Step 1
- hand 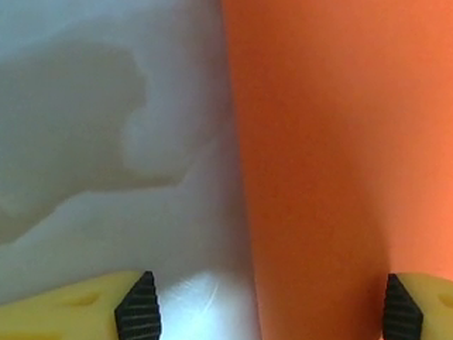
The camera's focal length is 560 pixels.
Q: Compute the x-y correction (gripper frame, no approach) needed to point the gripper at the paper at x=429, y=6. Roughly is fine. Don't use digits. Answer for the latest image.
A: Three centimetres to the right; four centimetres up
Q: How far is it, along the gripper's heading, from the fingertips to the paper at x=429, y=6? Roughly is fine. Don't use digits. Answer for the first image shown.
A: Three centimetres
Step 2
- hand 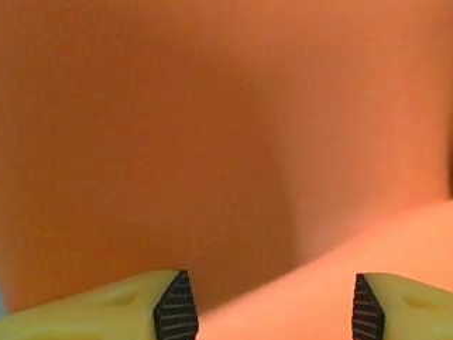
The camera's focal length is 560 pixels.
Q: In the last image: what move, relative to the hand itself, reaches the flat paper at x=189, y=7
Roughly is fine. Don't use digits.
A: One centimetre to the left; five centimetres up; one centimetre forward
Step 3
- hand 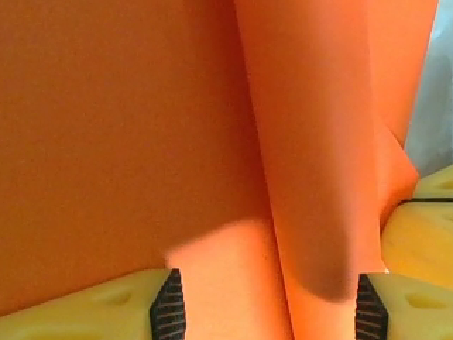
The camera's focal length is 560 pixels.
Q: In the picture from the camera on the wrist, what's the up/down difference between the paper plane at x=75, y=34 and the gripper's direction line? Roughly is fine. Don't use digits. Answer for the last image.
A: Five centimetres up
